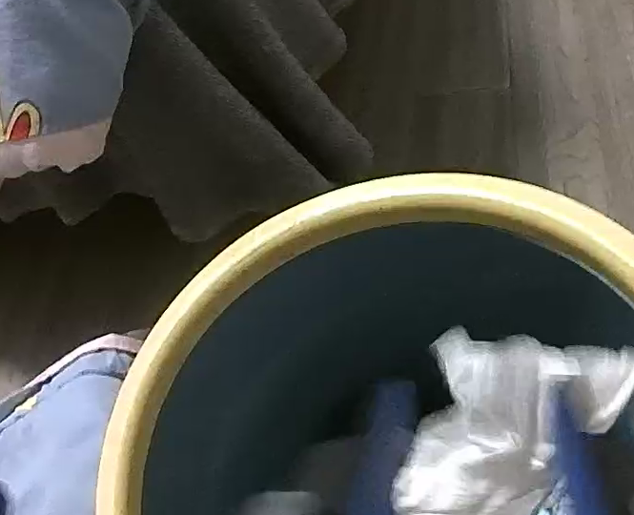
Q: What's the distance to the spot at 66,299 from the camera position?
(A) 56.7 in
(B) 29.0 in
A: (B)
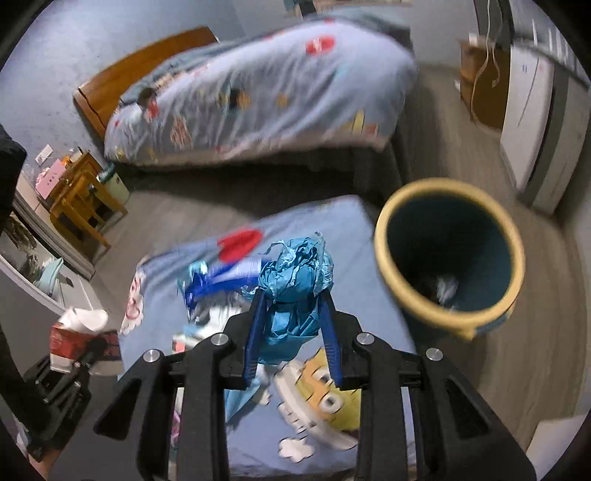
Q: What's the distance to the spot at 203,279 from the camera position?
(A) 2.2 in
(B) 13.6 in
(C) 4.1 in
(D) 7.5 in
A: (B)
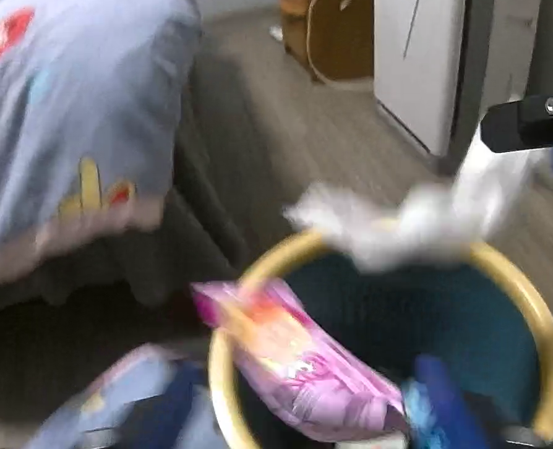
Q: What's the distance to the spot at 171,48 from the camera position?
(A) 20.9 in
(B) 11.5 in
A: (B)
